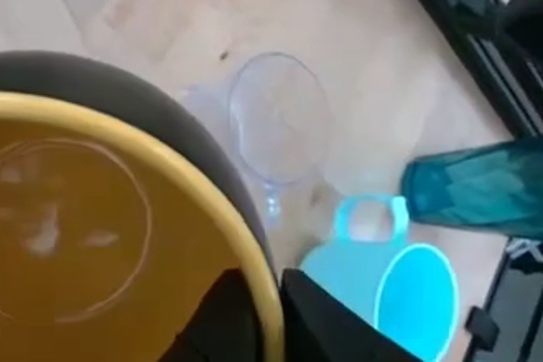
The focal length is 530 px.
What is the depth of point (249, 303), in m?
0.088
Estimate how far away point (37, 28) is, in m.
0.262
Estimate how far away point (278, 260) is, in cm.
39.8
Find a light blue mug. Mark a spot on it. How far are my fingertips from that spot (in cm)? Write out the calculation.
Where the fingertips would meet: pixel (265, 299), depth: about 11.0 cm
Light blue mug: pixel (394, 297), depth: about 39.3 cm
Ahead = object depth - fingertip depth = 39.3 - 11.0 = 28.3 cm
Right of the fingertips: about 12.1 cm
Down from the fingertips: about 4.8 cm
Straight-line distance = sqrt(ahead^2 + right^2 + down^2) = sqrt(28.3^2 + 12.1^2 + 4.8^2) = 31.2 cm
